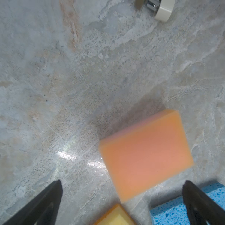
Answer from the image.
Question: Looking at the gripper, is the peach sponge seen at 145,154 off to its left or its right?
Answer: Right.

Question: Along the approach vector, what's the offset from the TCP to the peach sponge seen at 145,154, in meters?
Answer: About 0.050 meters.

